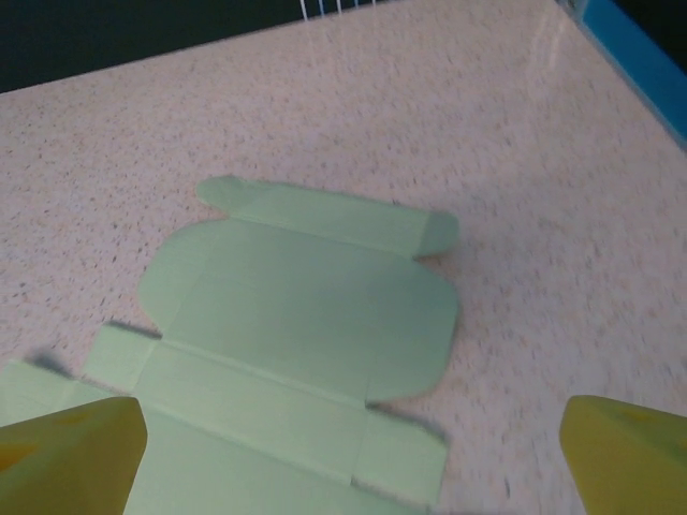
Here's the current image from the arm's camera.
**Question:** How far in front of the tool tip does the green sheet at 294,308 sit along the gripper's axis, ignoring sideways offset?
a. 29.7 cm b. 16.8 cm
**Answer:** b.

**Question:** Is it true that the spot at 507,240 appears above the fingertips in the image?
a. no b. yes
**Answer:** b.

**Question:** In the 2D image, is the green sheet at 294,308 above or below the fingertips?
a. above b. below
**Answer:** a.

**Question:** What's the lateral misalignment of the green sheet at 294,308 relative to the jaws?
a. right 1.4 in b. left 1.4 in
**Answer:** b.

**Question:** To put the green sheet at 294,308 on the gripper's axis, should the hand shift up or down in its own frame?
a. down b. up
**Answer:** a.

